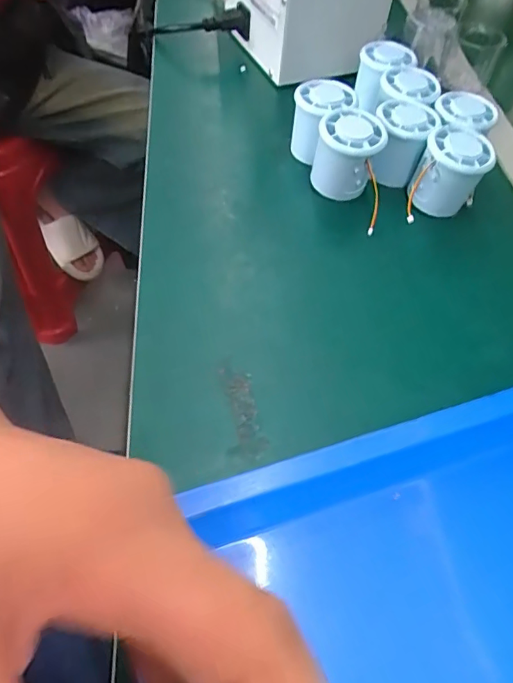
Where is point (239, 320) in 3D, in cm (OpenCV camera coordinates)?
(-1.3, -1.6, 37.1)

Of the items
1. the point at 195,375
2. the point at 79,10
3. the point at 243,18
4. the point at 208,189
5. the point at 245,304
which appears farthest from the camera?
the point at 79,10

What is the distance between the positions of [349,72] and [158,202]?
0.297 m

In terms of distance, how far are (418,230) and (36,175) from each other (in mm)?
748

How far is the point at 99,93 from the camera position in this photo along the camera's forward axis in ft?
2.767

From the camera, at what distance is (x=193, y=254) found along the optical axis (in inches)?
15.74

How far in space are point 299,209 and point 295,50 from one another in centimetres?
21.5

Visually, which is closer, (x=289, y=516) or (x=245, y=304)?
(x=289, y=516)

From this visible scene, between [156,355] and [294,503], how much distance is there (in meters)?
0.138

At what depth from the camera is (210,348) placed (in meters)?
0.348

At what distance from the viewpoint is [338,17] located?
20.65 inches

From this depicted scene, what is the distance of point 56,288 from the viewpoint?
118.8 cm

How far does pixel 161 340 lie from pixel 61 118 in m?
0.703

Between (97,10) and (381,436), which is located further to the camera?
(97,10)

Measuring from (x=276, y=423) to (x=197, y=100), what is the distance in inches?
15.98

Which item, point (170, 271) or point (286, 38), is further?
point (286, 38)

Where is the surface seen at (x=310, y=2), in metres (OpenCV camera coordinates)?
(0.054, -0.345, 0.506)

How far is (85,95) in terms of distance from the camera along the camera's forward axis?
83.8cm

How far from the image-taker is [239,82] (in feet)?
1.940

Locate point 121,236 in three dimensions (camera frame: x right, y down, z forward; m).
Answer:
(-0.300, -0.233, 1.106)

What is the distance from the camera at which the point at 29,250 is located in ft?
3.568

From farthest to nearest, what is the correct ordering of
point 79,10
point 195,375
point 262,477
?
point 79,10, point 195,375, point 262,477

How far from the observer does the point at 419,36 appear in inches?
22.60
